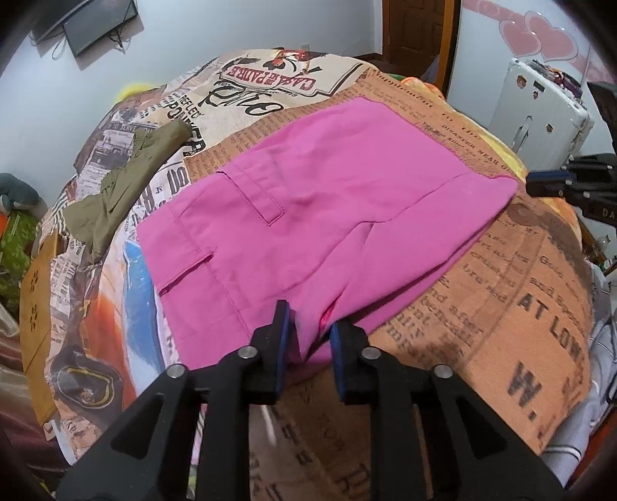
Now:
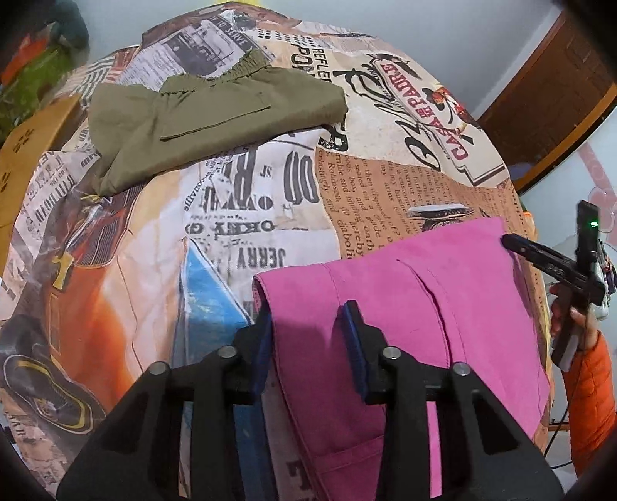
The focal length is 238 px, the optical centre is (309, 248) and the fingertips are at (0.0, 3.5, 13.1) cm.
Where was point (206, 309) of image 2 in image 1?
[136, 261]
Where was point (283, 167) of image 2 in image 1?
[167, 182]
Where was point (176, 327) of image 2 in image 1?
[125, 277]
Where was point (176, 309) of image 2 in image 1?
[125, 270]
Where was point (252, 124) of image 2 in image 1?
[143, 173]
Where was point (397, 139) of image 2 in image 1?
[238, 115]
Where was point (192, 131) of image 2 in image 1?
[119, 198]
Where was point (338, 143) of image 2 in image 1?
[199, 147]
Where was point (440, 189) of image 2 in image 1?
[283, 119]
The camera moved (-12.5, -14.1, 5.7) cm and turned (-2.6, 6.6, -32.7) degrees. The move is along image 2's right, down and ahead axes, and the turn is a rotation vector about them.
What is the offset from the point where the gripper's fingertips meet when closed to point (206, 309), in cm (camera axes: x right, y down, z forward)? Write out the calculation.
In image 1: (136, 261)
Lens distortion: too large to triangulate
Depth ≈ 12.4 cm
Right of the camera ≈ -5.9 cm
Down from the camera ≈ 3.5 cm
From the fingertips = (right, down, depth) − fingertips = (-5.9, 3.5, 12.4) − (0.0, 3.5, 13.1) = (-5.9, 0.0, -0.7) cm
If I closed now, would that point be between the fingertips? no
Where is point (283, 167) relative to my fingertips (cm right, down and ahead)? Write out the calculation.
In image 1: (167, 182)
Lens distortion: too large to triangulate
Depth ≈ 20.4 cm
Right of the camera ≈ -2.4 cm
Down from the camera ≈ -7.2 cm
From the fingertips = (right, down, depth) − fingertips = (-2.4, -7.2, 20.4) − (0.0, 3.5, 13.1) = (-2.4, -10.7, 7.3) cm
If I closed now, would that point be between the fingertips? no
